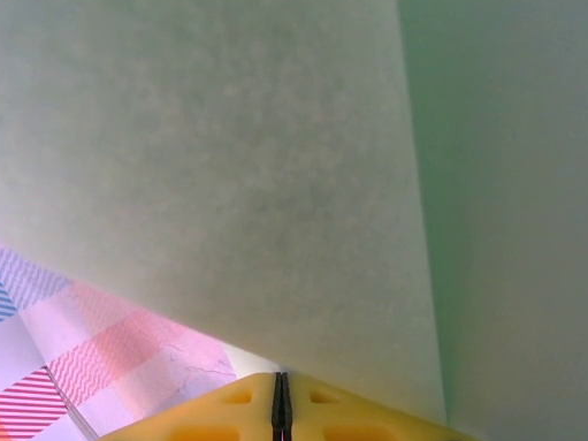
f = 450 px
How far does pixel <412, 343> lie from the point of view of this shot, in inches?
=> 2.8in
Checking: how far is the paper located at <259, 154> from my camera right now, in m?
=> 0.073m
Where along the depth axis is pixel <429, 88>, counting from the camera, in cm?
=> 5.3cm
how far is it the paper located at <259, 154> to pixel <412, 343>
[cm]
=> 3.9cm
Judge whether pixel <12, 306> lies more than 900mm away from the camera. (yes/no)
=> no
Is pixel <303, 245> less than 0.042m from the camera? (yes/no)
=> no
